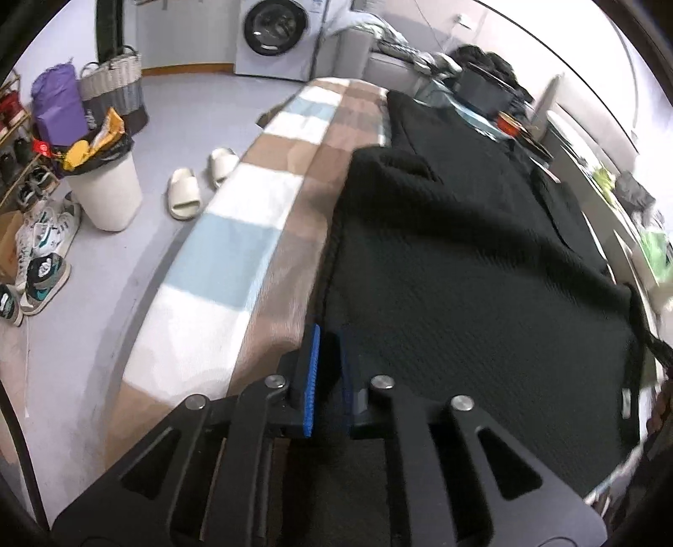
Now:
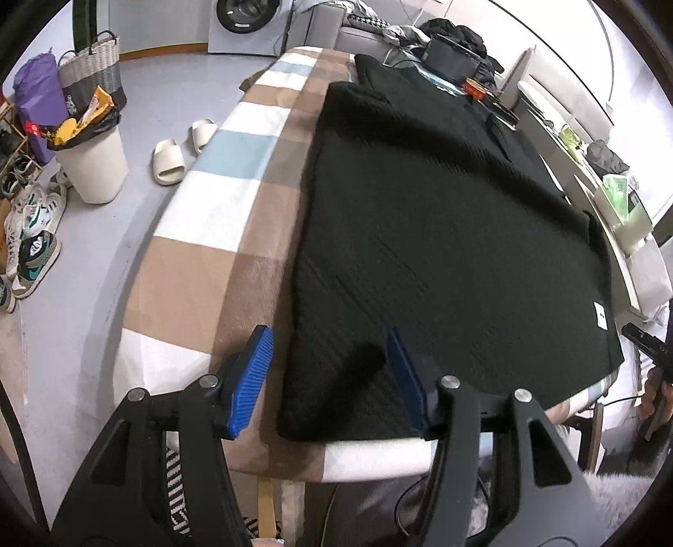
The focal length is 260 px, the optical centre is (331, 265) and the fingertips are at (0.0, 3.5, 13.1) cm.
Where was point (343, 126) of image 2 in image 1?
[370, 214]
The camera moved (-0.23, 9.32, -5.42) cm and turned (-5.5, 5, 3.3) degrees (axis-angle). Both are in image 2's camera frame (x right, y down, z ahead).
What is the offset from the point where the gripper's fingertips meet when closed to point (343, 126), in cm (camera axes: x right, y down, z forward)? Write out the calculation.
In image 1: (370, 214)
Lens distortion: too large to triangulate
Depth ≈ 23.7 cm
Right of the camera ≈ 1.2 cm
Down from the camera ≈ -14.1 cm
From the fingertips = (right, down, depth) - fingertips = (1.2, -14.1, 23.7) - (0.0, 3.5, 13.1) = (1.2, -17.6, 10.6) cm
Between the fingers? no
